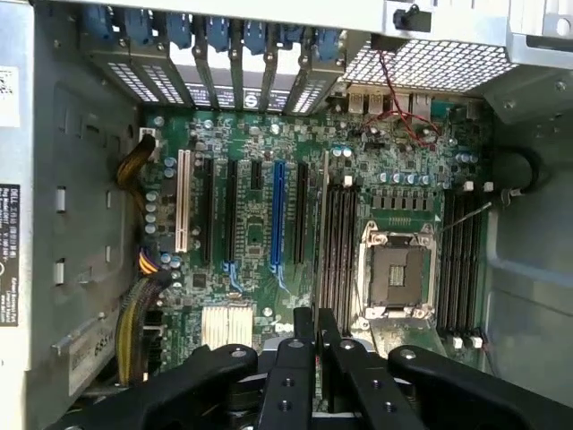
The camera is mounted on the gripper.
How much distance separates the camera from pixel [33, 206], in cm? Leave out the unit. 15.9
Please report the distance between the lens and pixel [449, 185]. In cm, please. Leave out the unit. 33.3
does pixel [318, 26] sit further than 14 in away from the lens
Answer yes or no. no
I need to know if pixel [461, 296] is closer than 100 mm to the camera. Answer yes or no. no
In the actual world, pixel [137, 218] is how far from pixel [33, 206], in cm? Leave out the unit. 14.5
